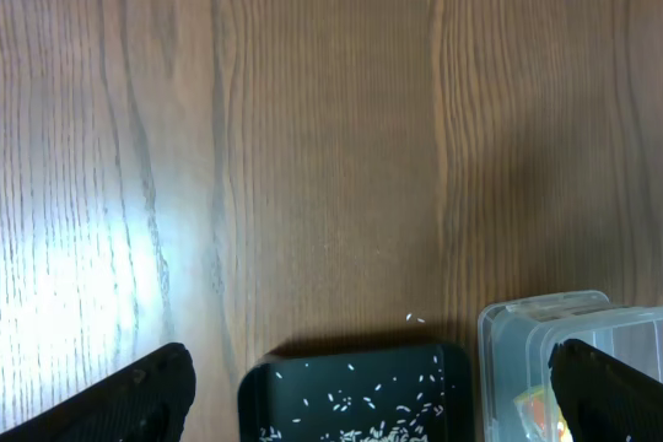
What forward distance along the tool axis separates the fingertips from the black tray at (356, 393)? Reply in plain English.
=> The gripper's remaining advance to be level with the black tray at (356, 393) is 178 mm.
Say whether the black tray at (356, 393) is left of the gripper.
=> Yes
